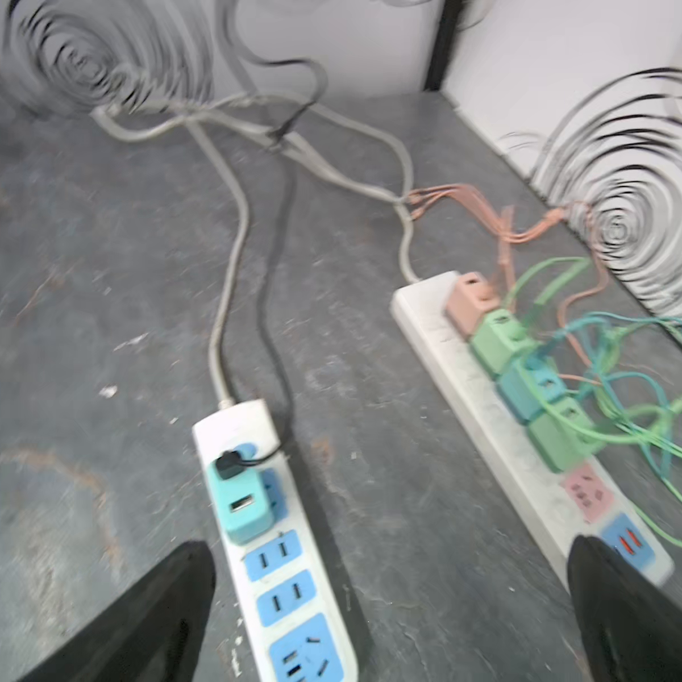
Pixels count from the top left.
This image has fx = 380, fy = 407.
> To slide the white power strip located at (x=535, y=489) horizontally in the image until it touches the teal plug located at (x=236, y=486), which way does the white power strip move, left or right?
Options: right | left
left
> To put the teal plug dead centre, is aiming the camera a bit more to the left the correct fix?
Options: yes | no
yes
> In the camera's view, shifting the gripper which way, left or right, would widen the sideways gap to the white power strip?
Options: right | left
left
